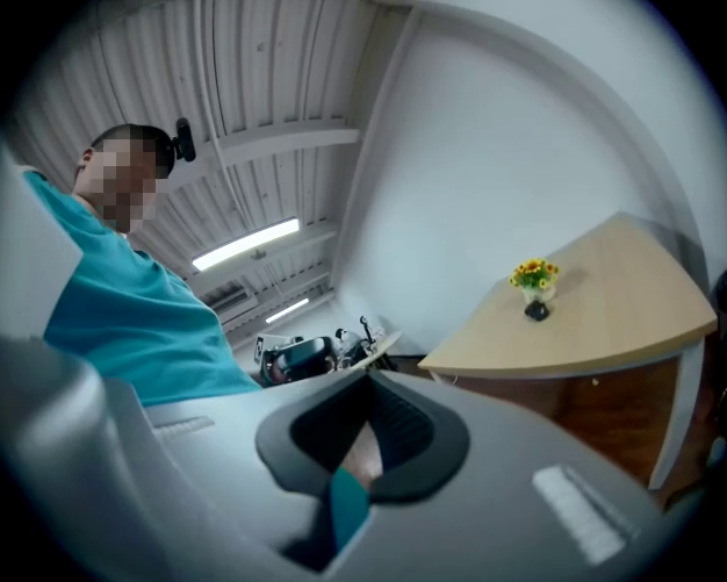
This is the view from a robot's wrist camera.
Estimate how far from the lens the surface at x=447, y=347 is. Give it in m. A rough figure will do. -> 0.79
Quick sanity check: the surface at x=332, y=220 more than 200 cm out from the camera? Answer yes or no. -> Yes
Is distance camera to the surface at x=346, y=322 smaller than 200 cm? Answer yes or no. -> No
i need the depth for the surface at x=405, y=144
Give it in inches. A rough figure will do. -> 50
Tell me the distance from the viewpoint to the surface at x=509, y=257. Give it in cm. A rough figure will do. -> 104
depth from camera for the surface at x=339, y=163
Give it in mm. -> 1943
